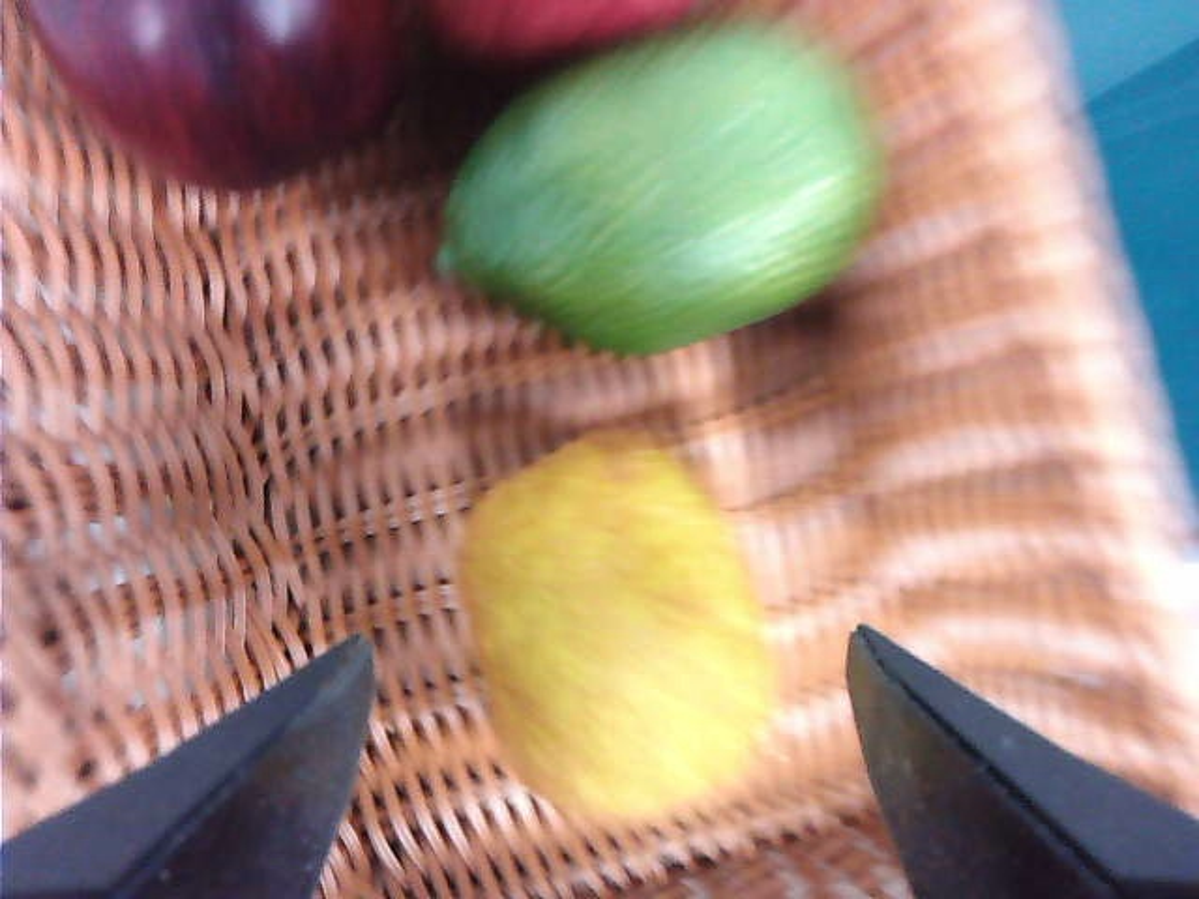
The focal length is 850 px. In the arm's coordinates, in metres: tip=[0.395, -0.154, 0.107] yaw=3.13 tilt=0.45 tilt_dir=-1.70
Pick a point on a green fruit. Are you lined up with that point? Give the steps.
Green fruit: pixel (680, 186)
Where the gripper would land: (611, 633)
Offset right in the image ~ 0.012 m
Offset up in the image ~ 0.077 m
Image right, in the arm's axes = (cos(yaw), sin(yaw)) = (cos(3.13), sin(3.13)) = (-1.000, 0.012)
Image up, in the arm's axes = (-sin(yaw), cos(yaw)) = (-0.012, -1.000)
Move = offset right * image right + offset up * image up = 0.012 * (-1.000, 0.012) + 0.077 * (-0.012, -1.000) = (-0.013, -0.077) m
New position = tip + move = (0.395, -0.154) + (-0.013, -0.077) = (0.382, -0.231) m
Distance to move = sqrt((-0.013)**2 + (-0.077)**2) = 0.078 m
Lined up (within 0.02 m)? 0.078 >= 0.02, so no
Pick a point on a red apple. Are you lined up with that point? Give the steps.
Red apple: pixel (231, 92)
Where the gripper would land: (611, 633)
Offset right in the image ~ -0.064 m
Offset up in the image ~ 0.092 m
Image right, in the arm's axes = (cos(yaw), sin(yaw)) = (cos(3.13), sin(3.13)) = (-1.000, 0.012)
Image up, in the arm's axes = (-sin(yaw), cos(yaw)) = (-0.012, -1.000)
Move = offset right * image right + offset up * image up = -0.064 * (-1.000, 0.012) + 0.092 * (-0.012, -1.000) = (0.063, -0.093) m
New position = tip + move = (0.395, -0.154) + (0.063, -0.093) = (0.458, -0.247) m
Distance to move = sqrt(0.063**2 + (-0.093)**2) = 0.112 m
Lined up (within 0.02 m)? 0.112 >= 0.02, so no
